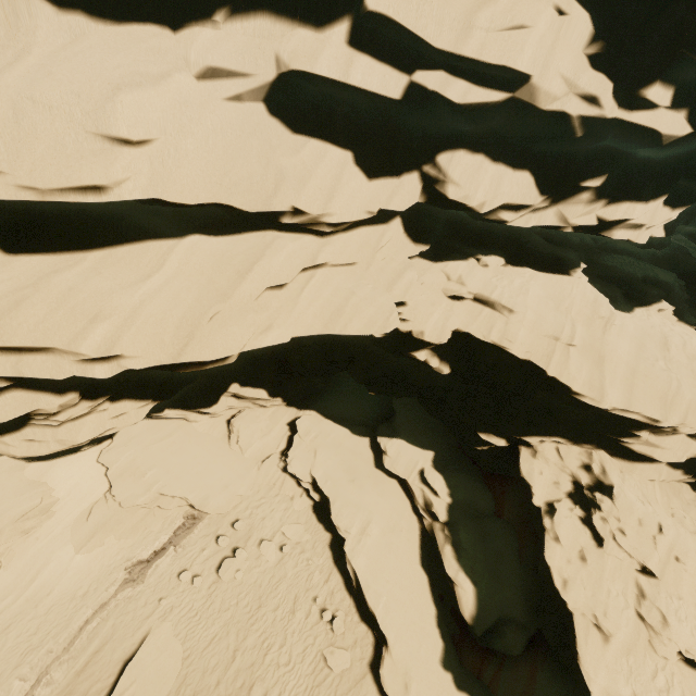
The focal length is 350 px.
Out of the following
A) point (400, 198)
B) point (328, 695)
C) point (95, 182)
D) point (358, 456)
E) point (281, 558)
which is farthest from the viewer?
point (358, 456)

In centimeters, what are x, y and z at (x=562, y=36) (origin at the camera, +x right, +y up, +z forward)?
(459, 665, 743)

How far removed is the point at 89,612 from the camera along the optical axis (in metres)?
14.1

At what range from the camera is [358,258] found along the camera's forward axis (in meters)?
9.55

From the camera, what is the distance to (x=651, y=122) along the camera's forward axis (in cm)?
797

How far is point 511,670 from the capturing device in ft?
37.7

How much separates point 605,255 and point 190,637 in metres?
23.9

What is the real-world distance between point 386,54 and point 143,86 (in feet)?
15.8

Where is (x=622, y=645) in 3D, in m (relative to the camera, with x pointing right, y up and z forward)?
(7.64, -8.27, 9.68)

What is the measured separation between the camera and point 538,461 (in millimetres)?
13922

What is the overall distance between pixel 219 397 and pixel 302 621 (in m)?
10.9

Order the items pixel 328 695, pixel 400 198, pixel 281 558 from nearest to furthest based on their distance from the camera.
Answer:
pixel 400 198
pixel 328 695
pixel 281 558

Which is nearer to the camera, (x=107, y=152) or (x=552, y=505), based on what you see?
(x=107, y=152)

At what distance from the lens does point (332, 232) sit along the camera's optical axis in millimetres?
9523

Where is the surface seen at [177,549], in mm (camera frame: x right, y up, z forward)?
(-7653, -9071, 15648)

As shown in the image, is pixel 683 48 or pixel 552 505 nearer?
pixel 683 48

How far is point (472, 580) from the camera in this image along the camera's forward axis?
1301cm

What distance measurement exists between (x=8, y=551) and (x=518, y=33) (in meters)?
25.1

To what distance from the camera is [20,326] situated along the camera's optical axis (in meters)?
6.67

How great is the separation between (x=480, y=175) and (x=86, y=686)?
835 inches

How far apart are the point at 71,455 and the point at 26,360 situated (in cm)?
1311

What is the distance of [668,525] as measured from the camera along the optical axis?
1112cm

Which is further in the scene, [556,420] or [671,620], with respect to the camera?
[556,420]
